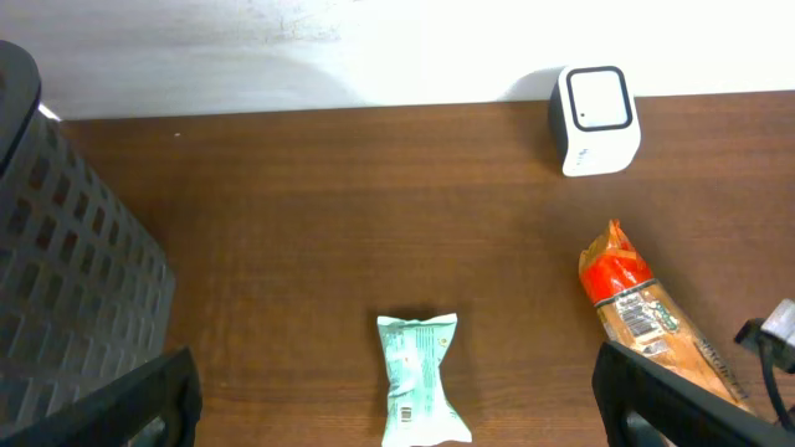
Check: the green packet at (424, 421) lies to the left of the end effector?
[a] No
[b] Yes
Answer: [a]
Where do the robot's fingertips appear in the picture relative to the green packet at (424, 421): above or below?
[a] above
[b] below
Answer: [a]
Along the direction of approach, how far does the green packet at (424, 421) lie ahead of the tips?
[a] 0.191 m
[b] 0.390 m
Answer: [a]
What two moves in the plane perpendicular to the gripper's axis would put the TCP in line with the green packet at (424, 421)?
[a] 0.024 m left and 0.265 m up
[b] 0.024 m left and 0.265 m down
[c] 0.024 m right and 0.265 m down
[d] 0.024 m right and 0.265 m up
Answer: [c]
